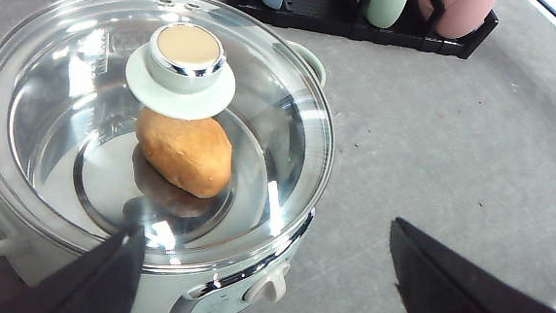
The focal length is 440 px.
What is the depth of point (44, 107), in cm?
33.5
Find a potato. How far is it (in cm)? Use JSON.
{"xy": [189, 151], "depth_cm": 33.9}
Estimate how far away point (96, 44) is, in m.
0.361
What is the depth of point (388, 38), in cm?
68.2
